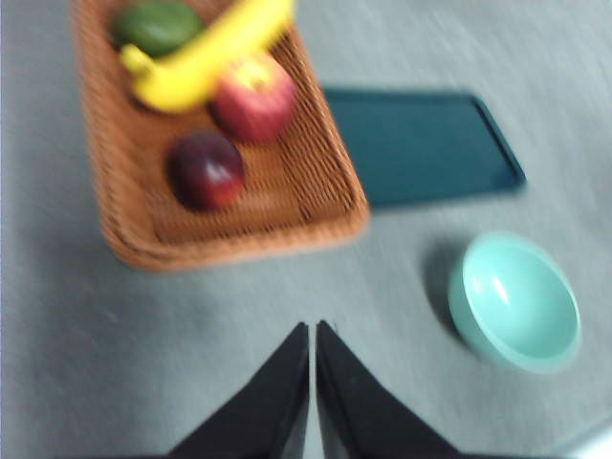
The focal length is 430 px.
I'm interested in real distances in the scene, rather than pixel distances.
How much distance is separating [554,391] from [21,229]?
47.4 cm

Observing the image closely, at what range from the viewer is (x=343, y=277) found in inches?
15.33

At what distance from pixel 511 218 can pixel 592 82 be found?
0.40 m

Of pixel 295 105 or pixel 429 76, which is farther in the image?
pixel 429 76

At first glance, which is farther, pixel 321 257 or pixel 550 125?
pixel 550 125

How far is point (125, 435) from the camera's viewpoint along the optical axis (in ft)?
0.92

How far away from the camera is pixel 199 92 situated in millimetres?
378

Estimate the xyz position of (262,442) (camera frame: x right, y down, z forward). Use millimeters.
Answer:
(-8, 34, 70)

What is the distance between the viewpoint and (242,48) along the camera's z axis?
385mm

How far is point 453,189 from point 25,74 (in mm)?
430

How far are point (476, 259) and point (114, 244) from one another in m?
0.32

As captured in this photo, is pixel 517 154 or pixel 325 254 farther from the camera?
pixel 517 154

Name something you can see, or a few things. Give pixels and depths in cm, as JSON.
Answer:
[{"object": "plum", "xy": [206, 171], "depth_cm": 31.6}, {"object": "wicker basket", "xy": [316, 205], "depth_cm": 38.4}, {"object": "apple", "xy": [253, 96], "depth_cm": 35.5}]

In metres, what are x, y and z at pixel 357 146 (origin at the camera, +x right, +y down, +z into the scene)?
(0.047, -0.090, 0.466)

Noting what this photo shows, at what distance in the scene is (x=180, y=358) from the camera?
31.3cm

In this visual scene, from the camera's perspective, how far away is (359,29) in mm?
571

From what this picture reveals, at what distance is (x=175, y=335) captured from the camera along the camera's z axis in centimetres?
31.9

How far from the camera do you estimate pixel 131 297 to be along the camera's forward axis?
321 millimetres
